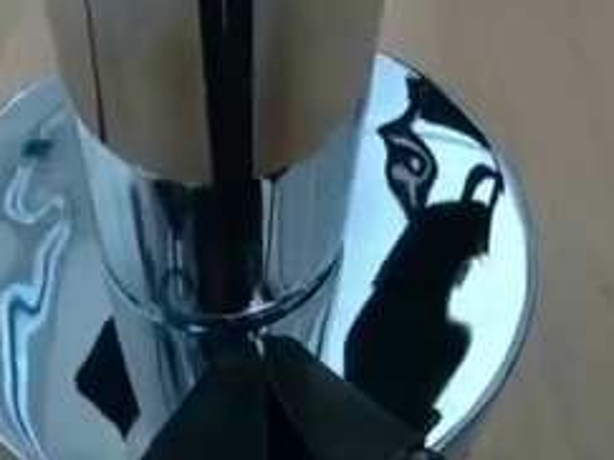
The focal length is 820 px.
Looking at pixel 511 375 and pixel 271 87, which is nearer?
pixel 271 87

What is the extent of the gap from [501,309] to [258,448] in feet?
0.216

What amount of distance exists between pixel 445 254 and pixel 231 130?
5.6 cm

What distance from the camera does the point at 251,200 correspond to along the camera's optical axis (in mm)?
97

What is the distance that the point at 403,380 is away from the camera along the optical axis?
120mm

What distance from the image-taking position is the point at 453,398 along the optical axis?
12.1 cm

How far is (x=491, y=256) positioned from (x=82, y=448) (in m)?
0.070

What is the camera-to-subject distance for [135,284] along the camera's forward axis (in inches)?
4.38

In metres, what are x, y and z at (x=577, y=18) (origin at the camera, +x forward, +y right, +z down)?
(0.191, 0.058, -0.046)

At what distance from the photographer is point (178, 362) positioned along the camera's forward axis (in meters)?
0.113

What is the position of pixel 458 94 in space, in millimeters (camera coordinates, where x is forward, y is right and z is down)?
(173, 30, -27)

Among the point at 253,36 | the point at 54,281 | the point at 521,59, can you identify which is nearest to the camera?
the point at 253,36

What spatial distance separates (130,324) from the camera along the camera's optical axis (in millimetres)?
115

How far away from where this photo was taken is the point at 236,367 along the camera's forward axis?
0.309ft

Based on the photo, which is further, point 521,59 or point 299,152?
point 521,59

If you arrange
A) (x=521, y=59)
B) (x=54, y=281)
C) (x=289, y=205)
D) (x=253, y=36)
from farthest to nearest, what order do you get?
(x=521, y=59), (x=54, y=281), (x=289, y=205), (x=253, y=36)

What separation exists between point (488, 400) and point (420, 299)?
1.7 cm

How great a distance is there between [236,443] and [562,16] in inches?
5.81

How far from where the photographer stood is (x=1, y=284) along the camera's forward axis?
0.121 meters

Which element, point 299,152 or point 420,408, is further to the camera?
point 420,408

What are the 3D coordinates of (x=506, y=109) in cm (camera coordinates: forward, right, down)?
(17.1, 3.9, -2.4)

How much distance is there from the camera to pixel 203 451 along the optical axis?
72 millimetres
